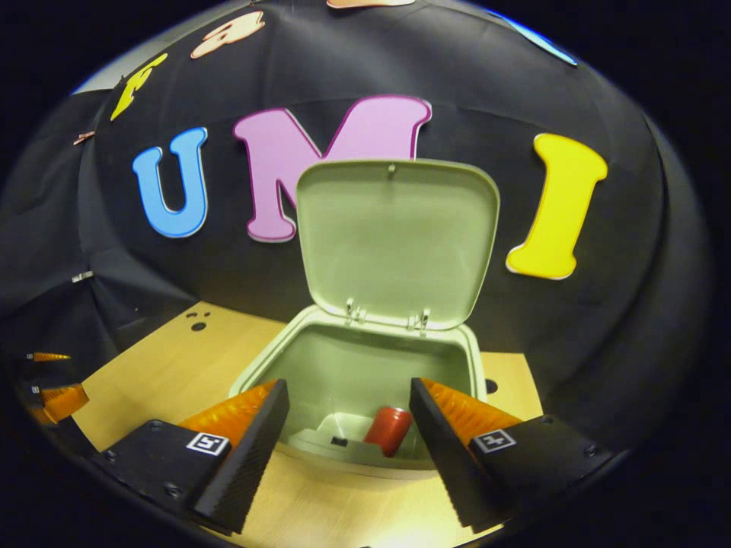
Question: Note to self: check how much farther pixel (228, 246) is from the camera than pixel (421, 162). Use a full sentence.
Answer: Pixel (228, 246) is farther from the camera than pixel (421, 162) by 32.8 centimeters.

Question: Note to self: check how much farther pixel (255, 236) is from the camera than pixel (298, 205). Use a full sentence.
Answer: Pixel (255, 236) is farther from the camera than pixel (298, 205) by 24.1 centimeters.

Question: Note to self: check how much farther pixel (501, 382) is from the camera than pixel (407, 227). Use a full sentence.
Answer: Pixel (501, 382) is farther from the camera than pixel (407, 227) by 22.9 centimeters.

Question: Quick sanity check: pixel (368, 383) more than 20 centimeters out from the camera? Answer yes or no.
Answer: Yes

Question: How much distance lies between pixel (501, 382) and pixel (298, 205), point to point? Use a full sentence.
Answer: The straight-line distance between pixel (501, 382) and pixel (298, 205) is 56.4 centimeters.

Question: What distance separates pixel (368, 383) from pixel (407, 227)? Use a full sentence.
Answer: The 3D distance between pixel (368, 383) and pixel (407, 227) comes to 27.5 centimeters.

